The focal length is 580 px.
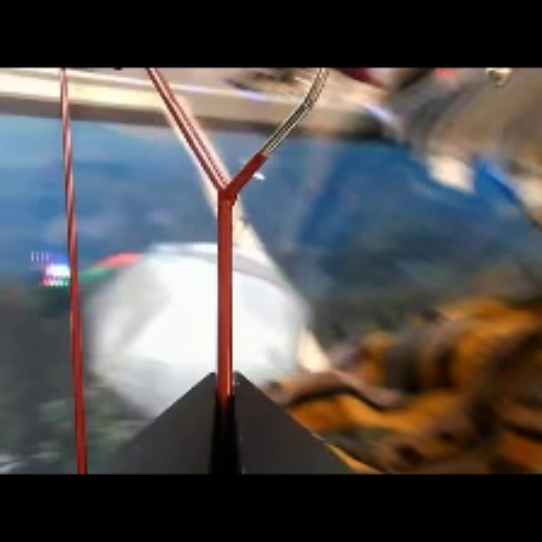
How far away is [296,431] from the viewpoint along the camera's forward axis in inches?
4.41

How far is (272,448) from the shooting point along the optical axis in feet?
0.33

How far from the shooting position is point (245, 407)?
124mm

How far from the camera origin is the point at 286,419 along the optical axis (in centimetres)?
11.8

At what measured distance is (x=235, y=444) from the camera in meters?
0.11

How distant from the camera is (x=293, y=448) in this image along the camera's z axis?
102mm
